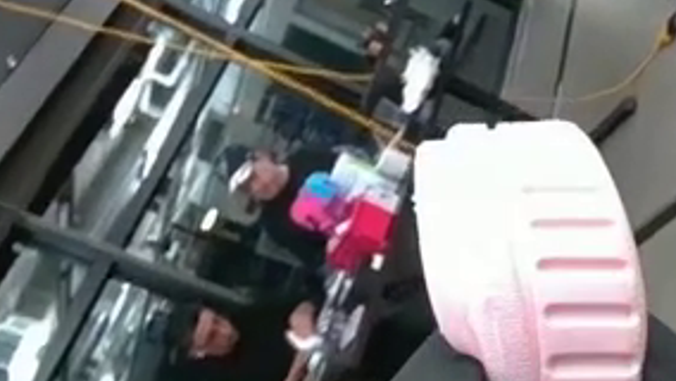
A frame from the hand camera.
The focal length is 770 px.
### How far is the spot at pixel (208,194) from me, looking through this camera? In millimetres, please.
Maybe 4258 millimetres.

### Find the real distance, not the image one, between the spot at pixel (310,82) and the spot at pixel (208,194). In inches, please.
I get 38.8 inches.

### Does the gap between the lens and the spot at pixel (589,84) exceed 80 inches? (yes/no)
yes

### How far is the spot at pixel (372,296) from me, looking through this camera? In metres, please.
Depth: 2.372 metres.

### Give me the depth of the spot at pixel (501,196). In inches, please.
Depth: 3.6 inches.

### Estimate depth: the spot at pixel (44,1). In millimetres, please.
Around 4477 millimetres.

